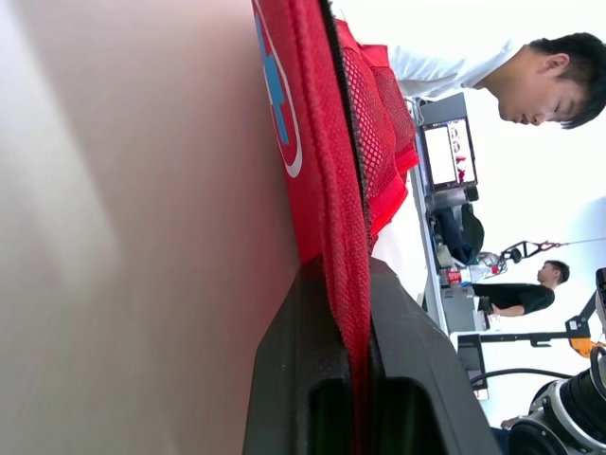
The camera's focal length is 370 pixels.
Q: What depth does the camera see pixel <96, 187> at? Answer in centimetres.
A: about 8.5 cm
Q: Give me the direct distance from pixel <562, 404> to pixel <117, 279>. Answer in centimetres.
A: about 35.3 cm
Q: depth from camera for pixel <83, 231>
Answer in centimetres.
A: about 8.1 cm
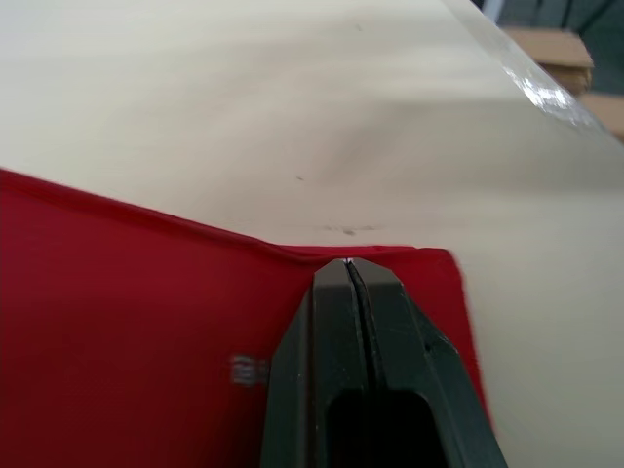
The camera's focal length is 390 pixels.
Q: What depth does the camera see pixel <362, 252> at? Answer in centimetres.
A: about 11.6 cm
Q: Give me the direct distance from pixel <587, 116> to pixel <477, 66>. Answer in centimetres.
A: about 7.2 cm
Q: depth from camera for pixel <587, 116>
Answer in centimetres.
A: about 20.9 cm
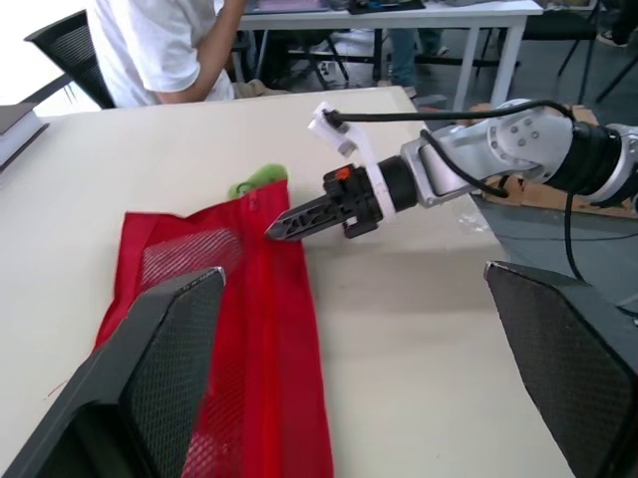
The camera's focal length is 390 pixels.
Q: What depth does the camera see pixel <166, 307> at? Answer in centimetres.
A: about 7.1 cm
Q: Give me the direct distance from pixel <184, 72> to pixel <341, 197>. Answer in centimetres.
A: about 66.1 cm
Q: depth from camera for pixel <197, 323>
Answer in centimetres.
A: about 8.3 cm
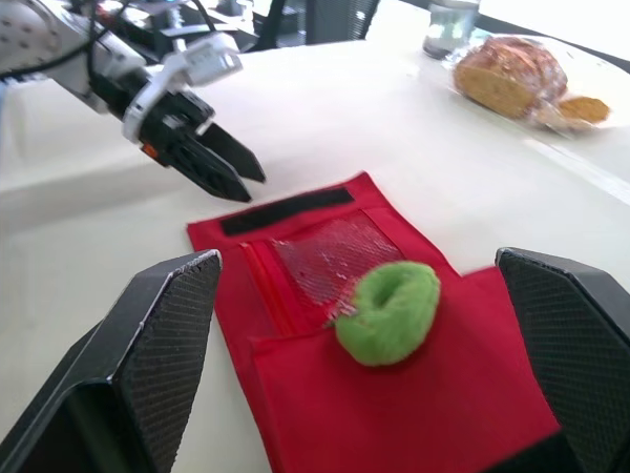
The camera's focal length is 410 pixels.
Q: What depth does the camera see pixel <236, 343> at? Answer in centimetres.
A: about 27.0 cm
Q: Give me the direct distance from pixel <600, 89> to pixel <236, 343>. Answer in centimetres.
A: about 60.6 cm
Q: depth from camera for pixel <600, 89>
Answer in centimetres.
A: about 56.7 cm
